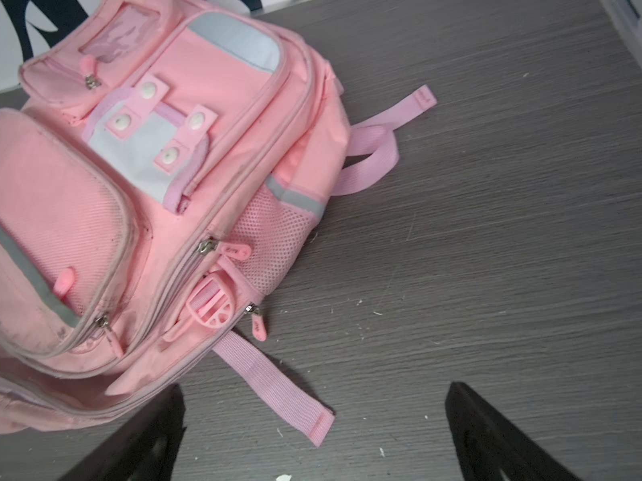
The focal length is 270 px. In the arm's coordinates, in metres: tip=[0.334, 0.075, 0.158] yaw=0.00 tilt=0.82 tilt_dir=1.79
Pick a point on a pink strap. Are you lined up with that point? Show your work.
Pink strap: pixel (293, 405)
Spot straight below the gripper: (355, 361)
Offset right in the picture: about -0.053 m
Offset up in the picture: about -0.031 m
Picture right, in the arm's axes = (cos(yaw), sin(yaw)) = (cos(0.00), sin(0.00)) = (1.000, 0.000)
Picture up, in the arm's axes = (-sin(yaw), cos(yaw)) = (0.000, 1.000)
Move = offset right * picture right + offset up * picture up = -0.053 * (1.000, 0.000) + (-0.031) * (0.000, 1.000) = (-0.053, -0.031) m
Goal = tip + move = (0.334, 0.075) + (-0.053, -0.031) = (0.281, 0.044) m
Distance to move = sqrt((-0.053)^2 + (-0.031)^2) = 0.061 m
Lined up (within 0.02 m)? 0.061 >= 0.02, so no
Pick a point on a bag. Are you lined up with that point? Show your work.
Bag: pixel (138, 197)
Spot straight below the gripper: (355, 361)
Offset right in the picture: about -0.154 m
Offset up in the picture: about 0.117 m
Picture right, in the arm's axes = (cos(yaw), sin(yaw)) = (cos(0.00), sin(0.00)) = (1.000, 0.000)
Picture up, in the arm's axes = (-sin(yaw), cos(yaw)) = (0.000, 1.000)
Move = offset right * picture right + offset up * picture up = -0.154 * (1.000, 0.000) + 0.117 * (0.000, 1.000) = (-0.154, 0.117) m
Goal = tip + move = (0.334, 0.075) + (-0.154, 0.117) = (0.180, 0.192) m
Distance to move = sqrt((-0.154)^2 + 0.117^2) = 0.193 m
Lined up (within 0.02 m)? 0.193 >= 0.02, so no
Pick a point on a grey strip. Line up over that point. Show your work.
Grey strip: pixel (63, 311)
Spot straight below the gripper: (355, 361)
Offset right in the picture: about -0.206 m
Offset up in the picture: about 0.038 m
Picture right, in the arm's axes = (cos(yaw), sin(yaw)) = (cos(0.00), sin(0.00)) = (1.000, 0.000)
Picture up, in the arm's axes = (-sin(yaw), cos(yaw)) = (0.000, 1.000)
Move = offset right * picture right + offset up * picture up = -0.206 * (1.000, 0.000) + 0.038 * (0.000, 1.000) = (-0.206, 0.038) m
Goal = tip + move = (0.334, 0.075) + (-0.206, 0.038) = (0.128, 0.113) m
Distance to move = sqrt((-0.206)^2 + 0.038^2) = 0.209 m
Lined up to begin with (within 0.02 m)? 0.209 >= 0.02, so no
